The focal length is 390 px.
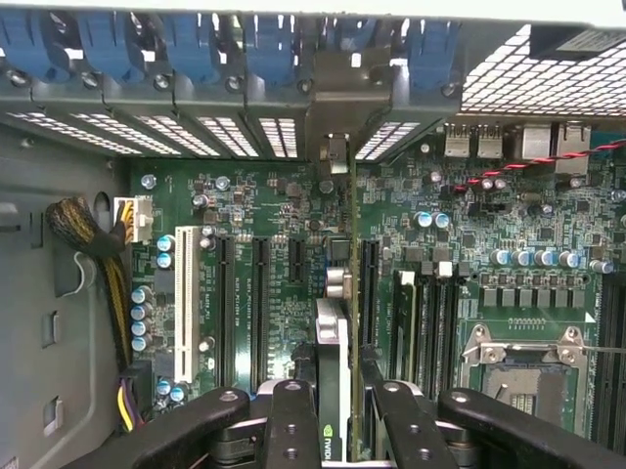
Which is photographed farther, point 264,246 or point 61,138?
point 264,246

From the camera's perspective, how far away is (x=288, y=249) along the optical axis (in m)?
0.223

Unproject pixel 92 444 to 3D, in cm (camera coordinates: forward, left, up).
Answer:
(19.6, 11.3, -10.5)

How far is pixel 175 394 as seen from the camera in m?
0.219

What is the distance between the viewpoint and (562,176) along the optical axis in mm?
213

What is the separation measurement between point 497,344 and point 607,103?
0.444 ft

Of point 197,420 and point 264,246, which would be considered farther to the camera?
point 264,246

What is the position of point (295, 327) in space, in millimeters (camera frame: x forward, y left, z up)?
(225, 9, -52)

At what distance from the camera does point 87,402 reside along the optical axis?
0.634 ft

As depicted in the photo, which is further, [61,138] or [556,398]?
[556,398]

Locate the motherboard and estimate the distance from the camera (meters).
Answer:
[264, 206], 0.221 meters

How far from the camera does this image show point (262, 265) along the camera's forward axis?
0.707ft

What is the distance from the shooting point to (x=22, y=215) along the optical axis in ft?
0.475

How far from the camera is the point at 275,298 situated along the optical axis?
224 millimetres

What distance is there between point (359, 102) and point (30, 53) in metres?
0.087

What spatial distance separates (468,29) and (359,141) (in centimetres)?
6.5

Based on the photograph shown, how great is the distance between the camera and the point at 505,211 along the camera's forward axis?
0.728 feet

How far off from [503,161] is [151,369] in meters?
0.235
